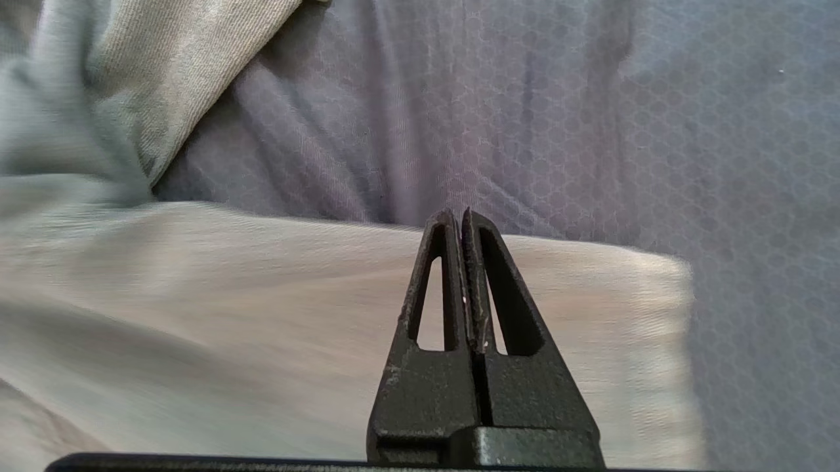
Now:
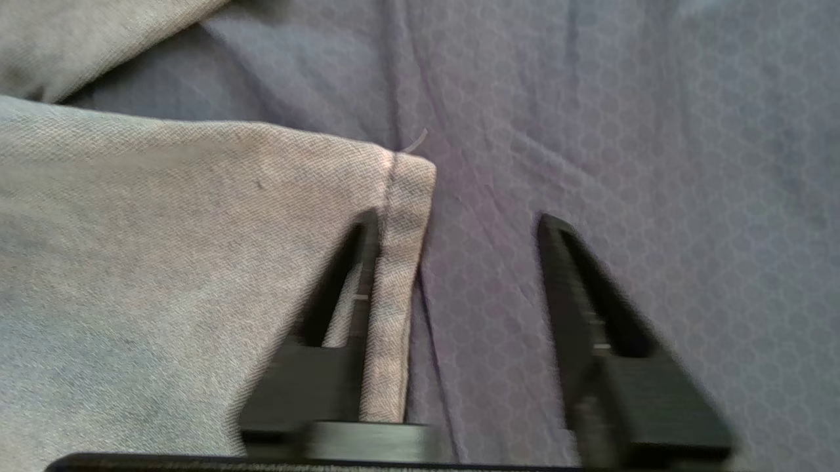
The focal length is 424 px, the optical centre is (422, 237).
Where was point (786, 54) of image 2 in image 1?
[703, 114]
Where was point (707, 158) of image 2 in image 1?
[640, 201]
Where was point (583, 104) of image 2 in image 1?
[538, 153]
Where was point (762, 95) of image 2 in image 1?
[685, 148]
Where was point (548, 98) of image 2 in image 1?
[509, 147]
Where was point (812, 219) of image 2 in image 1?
[721, 253]
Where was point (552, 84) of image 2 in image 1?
[511, 136]
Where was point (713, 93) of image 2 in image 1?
[645, 145]
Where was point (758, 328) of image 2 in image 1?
[677, 342]
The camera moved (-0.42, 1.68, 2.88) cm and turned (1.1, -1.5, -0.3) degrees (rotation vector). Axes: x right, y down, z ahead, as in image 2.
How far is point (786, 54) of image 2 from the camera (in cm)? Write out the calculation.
Match in image 1: (703, 114)
Lens distortion: small
Without the rotation = (703, 114) rotated by (-1.1, 1.5, 0.3) degrees = (718, 122)
Disparity in x = 718 - 786 = -68 px
Pixels from centre = 718 - 422 = 296 px
Depth = (focal length * move right - pixels from centre * move ahead) / disparity = (424 * (-0.42) - 296 * 2.88) / (-68) = (-178.08 - 852.48) / (-68) = -1030.56 / (-68) = 15.2 cm
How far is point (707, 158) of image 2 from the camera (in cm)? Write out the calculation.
Match in image 1: (640, 201)
Lens distortion: small
Without the rotation = (640, 201) rotated by (-1.1, 1.5, 0.3) degrees = (654, 210)
Disparity in x = 654 - 707 = -53 px
Pixels from centre = 654 - 422 = 232 px
Depth = (focal length * move right - pixels from centre * move ahead) / disparity = (424 * (-0.42) - 232 * 2.88) / (-53) = (-178.08 - 668.16) / (-53) = -846.24 / (-53) = 16.0 cm
